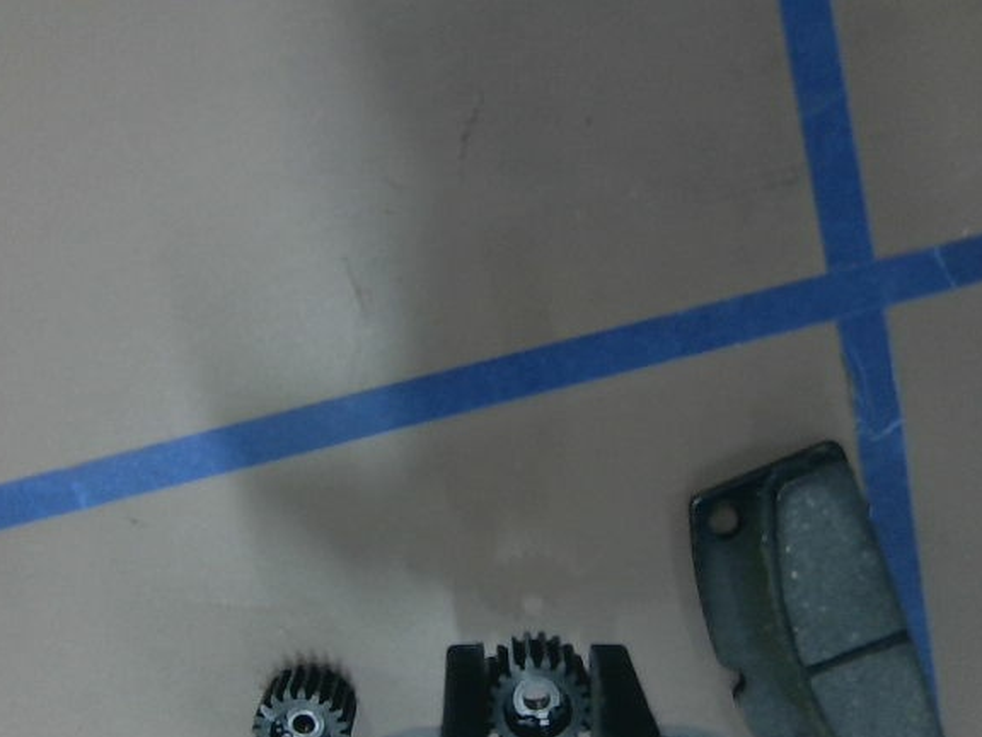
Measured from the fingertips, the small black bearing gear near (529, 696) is 0.9 centimetres away.
